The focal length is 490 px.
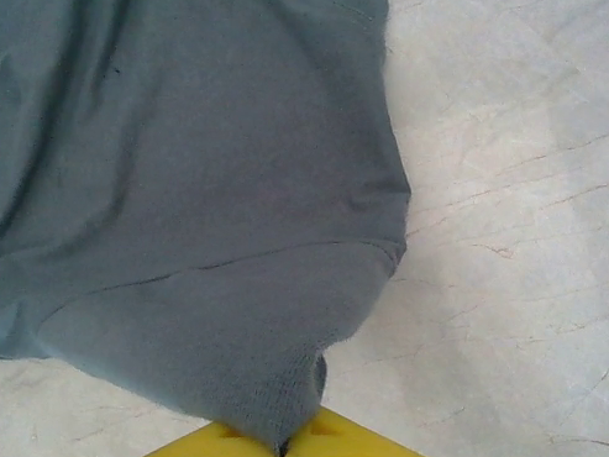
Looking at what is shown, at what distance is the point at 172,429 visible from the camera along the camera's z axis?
0.302 metres

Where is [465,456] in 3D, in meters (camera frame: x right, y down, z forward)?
(0.088, 0.126, 0.266)

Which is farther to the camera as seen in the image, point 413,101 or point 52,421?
point 52,421

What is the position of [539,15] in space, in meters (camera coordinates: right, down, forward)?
(0.129, -0.117, 0.280)

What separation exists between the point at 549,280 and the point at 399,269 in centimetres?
7.8

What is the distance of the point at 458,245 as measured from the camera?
0.278 meters

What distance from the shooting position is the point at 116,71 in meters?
0.323

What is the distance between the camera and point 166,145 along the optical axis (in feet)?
1.027

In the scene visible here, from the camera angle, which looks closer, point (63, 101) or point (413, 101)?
point (413, 101)

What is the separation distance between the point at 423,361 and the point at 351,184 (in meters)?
0.109

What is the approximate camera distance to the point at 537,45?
27.9cm

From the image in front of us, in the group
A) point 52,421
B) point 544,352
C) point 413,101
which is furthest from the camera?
point 52,421

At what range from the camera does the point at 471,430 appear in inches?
10.52

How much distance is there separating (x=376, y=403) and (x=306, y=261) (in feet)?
0.302

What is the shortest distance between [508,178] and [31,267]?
0.307 m

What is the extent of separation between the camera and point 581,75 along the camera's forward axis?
0.895 feet

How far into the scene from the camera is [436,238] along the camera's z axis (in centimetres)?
28.0

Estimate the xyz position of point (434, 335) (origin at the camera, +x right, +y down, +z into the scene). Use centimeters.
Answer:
(7.3, 6.0, 27.6)

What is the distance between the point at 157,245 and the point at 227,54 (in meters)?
0.129

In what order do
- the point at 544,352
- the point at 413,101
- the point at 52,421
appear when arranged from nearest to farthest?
the point at 544,352 → the point at 413,101 → the point at 52,421

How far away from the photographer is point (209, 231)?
30.3 centimetres

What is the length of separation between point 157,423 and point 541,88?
0.304 m

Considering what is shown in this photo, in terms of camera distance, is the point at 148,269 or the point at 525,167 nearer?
the point at 525,167
